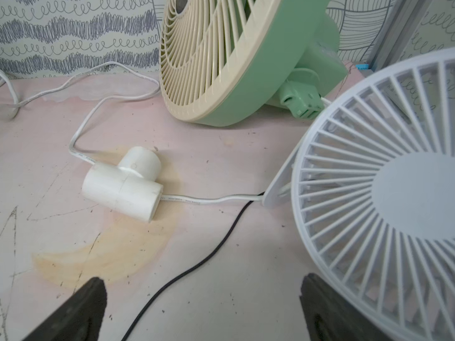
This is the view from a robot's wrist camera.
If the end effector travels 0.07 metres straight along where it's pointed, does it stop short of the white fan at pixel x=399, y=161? nope
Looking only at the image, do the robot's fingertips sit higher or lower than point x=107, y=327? higher
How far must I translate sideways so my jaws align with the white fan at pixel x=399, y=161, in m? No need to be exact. 0.10 metres to the right
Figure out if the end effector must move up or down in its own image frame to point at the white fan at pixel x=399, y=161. up
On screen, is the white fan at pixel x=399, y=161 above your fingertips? yep
